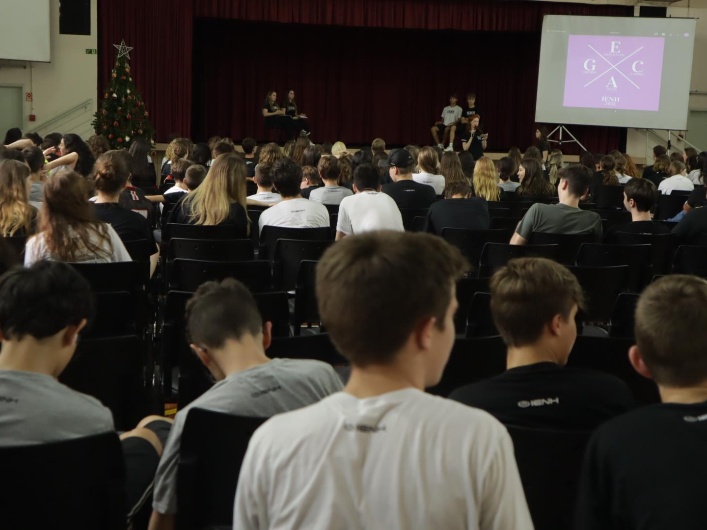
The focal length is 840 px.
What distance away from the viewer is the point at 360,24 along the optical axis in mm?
15820

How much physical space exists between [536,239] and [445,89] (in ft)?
45.5

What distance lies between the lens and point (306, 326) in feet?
17.6

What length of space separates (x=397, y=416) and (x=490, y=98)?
59.3ft

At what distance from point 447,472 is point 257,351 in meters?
1.12

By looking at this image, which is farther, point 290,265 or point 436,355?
point 290,265

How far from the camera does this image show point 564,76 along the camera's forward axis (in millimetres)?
15453

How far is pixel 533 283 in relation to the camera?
228 centimetres

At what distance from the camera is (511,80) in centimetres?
1863

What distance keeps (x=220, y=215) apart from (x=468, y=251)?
165 cm

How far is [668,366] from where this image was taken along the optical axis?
1.79 metres

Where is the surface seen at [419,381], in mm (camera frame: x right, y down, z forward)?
(112, 197, 1409)

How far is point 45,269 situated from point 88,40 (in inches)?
529

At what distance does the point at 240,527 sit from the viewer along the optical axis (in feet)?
4.70

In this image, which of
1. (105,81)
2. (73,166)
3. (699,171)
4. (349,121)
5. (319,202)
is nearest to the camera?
(319,202)

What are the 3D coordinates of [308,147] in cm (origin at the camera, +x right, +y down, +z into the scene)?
(-47, -123, 875)

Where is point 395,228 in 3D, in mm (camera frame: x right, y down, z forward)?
(279, -243, 5556)

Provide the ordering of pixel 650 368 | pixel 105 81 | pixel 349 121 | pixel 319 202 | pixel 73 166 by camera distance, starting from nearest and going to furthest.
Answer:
pixel 650 368, pixel 319 202, pixel 73 166, pixel 105 81, pixel 349 121

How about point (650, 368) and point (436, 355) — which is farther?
point (650, 368)

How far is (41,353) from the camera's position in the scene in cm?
215

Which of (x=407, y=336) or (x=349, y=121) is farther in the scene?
(x=349, y=121)

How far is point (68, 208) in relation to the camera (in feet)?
12.7

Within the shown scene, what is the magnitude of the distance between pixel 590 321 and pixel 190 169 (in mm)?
3180
